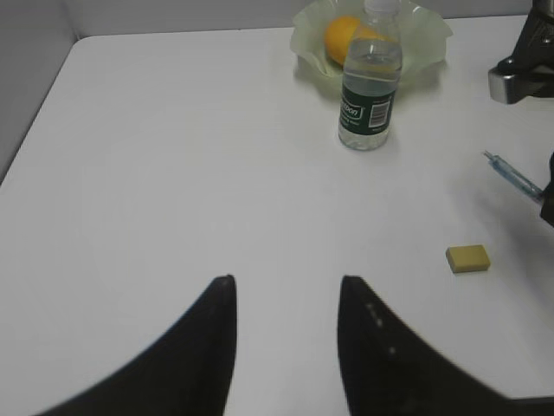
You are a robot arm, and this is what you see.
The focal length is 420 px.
Pushing the bottle at 372,68 away from the yellow eraser: left or right, camera view? Answer in JSON. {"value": "left"}
In pixel coordinates, is x of the bottle at 372,68 minus x of the yellow eraser negative or positive? Answer in JSON. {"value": "negative"}
Suppose the picture is drawn on a screen starting at its top row. Which shows up first, the bottle at 372,68 or the yellow eraser? Answer in JSON. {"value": "the bottle"}
Calling sorted(objects, key=lambda o: o.y) on pixel coordinates with y pointing down, which is last, the yellow eraser or the bottle at 372,68? Answer in JSON. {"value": "the yellow eraser"}
